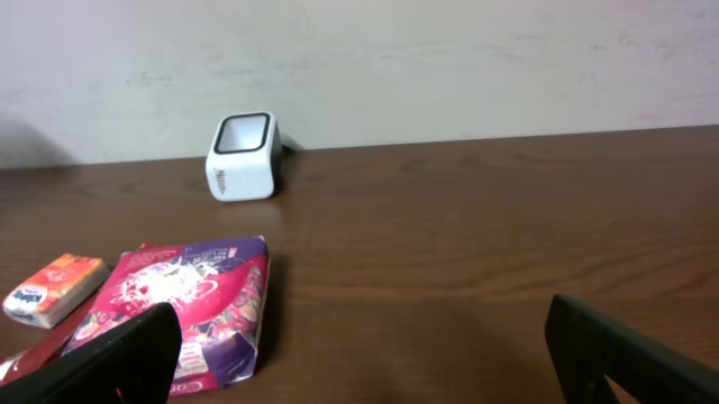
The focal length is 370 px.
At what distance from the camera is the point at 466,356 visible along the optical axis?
263mm

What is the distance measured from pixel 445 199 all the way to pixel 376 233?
0.10 meters

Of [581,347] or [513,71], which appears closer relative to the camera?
[581,347]

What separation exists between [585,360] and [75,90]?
76.1 cm

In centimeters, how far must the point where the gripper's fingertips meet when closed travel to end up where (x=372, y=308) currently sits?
22.5

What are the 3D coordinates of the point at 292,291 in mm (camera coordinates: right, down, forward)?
(-59, 85, 340)

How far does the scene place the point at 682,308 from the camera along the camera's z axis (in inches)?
10.97

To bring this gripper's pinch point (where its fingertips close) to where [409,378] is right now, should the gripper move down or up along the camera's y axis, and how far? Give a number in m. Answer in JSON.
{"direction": "down", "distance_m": 0.090}

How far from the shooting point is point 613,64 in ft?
1.68

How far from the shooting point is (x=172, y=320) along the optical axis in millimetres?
92

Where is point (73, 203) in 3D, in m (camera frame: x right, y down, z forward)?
(-0.426, 0.005, 0.544)

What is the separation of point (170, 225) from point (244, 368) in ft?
0.91

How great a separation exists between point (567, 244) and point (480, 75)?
0.29 metres

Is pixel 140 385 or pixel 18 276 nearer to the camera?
pixel 140 385

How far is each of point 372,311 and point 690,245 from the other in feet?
0.99

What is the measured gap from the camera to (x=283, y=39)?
53.0 centimetres

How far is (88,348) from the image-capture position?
6.9 centimetres

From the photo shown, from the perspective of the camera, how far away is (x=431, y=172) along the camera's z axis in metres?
0.51

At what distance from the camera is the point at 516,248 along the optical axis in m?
0.36

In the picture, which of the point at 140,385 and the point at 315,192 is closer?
the point at 140,385

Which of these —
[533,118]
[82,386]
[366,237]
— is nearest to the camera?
[82,386]

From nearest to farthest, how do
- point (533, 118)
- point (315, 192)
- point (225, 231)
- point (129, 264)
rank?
point (129, 264), point (225, 231), point (315, 192), point (533, 118)

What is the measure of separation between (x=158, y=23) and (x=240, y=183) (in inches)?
11.19

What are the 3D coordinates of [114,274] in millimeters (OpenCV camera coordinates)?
(-199, 61, 297)

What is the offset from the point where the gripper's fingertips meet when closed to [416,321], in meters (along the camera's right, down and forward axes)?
(0.049, 0.063, 0.200)

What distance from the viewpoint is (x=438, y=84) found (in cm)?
54.5

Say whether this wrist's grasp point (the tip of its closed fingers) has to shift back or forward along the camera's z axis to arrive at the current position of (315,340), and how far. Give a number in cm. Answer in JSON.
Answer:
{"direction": "forward", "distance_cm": 19.6}
